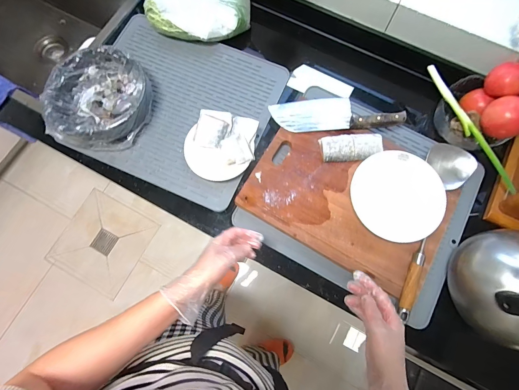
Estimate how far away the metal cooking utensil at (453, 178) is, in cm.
59.2
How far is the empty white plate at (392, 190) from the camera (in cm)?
60.0
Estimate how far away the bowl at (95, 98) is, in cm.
65.3
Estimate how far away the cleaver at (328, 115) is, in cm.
65.6
